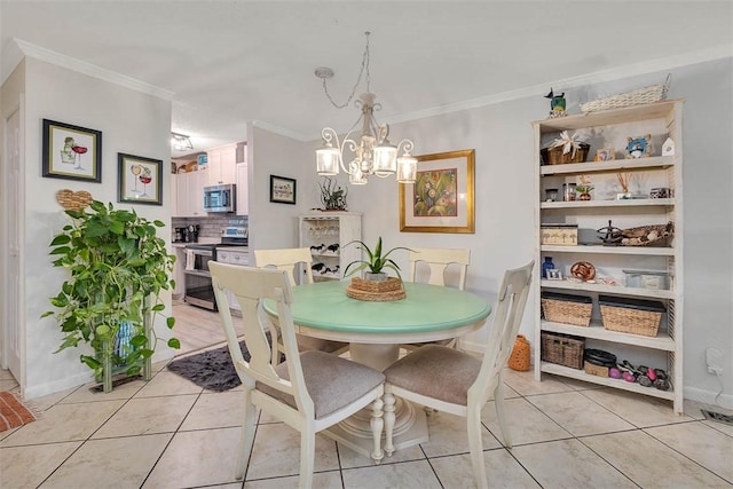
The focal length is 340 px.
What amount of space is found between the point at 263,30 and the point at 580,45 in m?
1.95

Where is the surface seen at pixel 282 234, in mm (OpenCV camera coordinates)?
(-996, -122, 3986)

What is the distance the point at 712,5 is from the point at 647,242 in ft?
4.28

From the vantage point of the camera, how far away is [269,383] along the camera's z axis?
53.6 inches

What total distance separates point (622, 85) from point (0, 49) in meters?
4.23

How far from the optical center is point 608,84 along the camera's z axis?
2488mm

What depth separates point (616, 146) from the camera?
2463 millimetres

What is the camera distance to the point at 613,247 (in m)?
2.24

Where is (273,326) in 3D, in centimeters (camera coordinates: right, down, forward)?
(-50, 44, 180)

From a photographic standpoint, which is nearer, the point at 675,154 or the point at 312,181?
the point at 675,154

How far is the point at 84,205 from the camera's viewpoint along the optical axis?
2367 mm

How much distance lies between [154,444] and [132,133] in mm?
2233

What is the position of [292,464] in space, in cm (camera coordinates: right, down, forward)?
(-35, 105, 162)

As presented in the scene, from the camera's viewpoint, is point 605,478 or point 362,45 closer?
point 605,478

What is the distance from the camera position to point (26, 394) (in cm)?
218

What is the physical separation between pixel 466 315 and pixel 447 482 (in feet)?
2.46

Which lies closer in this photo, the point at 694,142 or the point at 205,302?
the point at 694,142

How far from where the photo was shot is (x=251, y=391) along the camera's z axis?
58.8 inches

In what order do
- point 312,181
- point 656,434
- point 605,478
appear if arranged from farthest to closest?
point 312,181 → point 656,434 → point 605,478

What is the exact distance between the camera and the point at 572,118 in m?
2.38

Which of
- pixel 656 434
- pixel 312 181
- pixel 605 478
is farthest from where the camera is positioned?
pixel 312 181

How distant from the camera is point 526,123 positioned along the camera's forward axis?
2777 mm

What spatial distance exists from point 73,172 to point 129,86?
0.80m
